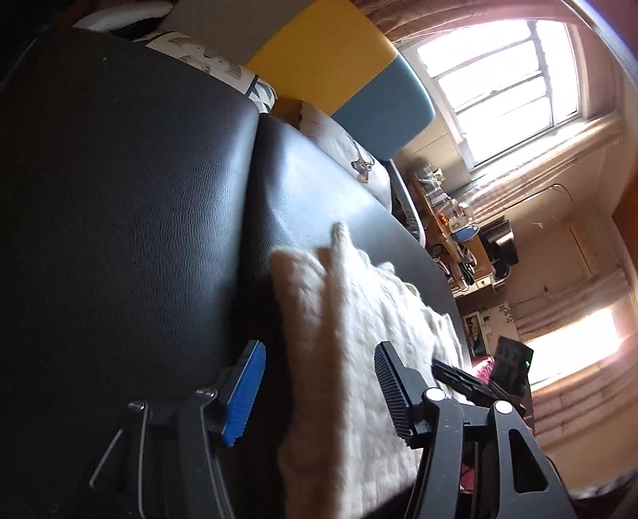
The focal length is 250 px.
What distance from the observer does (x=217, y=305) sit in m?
0.15

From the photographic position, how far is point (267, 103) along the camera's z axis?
0.55 m

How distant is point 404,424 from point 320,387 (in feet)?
0.22

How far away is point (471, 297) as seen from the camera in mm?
2579

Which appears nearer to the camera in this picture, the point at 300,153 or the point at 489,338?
the point at 300,153

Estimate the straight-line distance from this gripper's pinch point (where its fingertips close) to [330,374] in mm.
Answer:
23

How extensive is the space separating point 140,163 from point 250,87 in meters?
0.53

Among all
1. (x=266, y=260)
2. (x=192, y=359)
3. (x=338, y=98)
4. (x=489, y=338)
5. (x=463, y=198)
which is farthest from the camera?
(x=489, y=338)

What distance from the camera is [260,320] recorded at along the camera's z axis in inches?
6.84

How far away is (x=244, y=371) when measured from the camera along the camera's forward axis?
0.09m

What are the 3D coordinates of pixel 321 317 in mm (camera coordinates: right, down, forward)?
(2, 25, 155)

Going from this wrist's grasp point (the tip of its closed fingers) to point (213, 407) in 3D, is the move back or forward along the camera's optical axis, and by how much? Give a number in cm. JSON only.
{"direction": "back", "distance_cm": 5.8}

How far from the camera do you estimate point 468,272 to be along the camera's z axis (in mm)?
1792

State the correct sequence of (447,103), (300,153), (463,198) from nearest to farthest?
(300,153) < (447,103) < (463,198)

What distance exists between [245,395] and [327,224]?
250 mm

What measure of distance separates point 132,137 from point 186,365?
185 mm

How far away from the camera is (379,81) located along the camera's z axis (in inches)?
27.33

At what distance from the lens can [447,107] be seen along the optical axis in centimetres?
104.0

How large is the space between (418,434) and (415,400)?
14mm

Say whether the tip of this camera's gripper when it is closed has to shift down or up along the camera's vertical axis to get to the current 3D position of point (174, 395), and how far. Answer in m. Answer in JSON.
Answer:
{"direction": "down", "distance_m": 0.030}

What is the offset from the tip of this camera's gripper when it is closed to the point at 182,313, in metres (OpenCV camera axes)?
(-0.082, -0.013, 0.001)

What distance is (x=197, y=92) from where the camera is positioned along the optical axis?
211mm

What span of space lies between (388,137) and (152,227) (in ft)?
3.51

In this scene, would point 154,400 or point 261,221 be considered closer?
point 154,400

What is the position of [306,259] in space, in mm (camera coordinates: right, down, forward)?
(-9, -13, 170)

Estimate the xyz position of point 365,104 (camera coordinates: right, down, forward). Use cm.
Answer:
(18.4, -67.9, 77.1)

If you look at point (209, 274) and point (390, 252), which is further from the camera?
point (390, 252)
